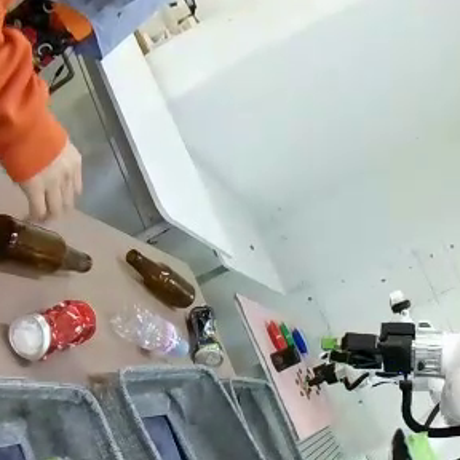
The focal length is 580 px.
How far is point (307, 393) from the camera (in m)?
2.506
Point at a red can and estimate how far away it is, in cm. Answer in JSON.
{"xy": [55, 331], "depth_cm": 60.3}
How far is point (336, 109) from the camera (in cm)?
268.8
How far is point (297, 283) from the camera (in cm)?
369.6
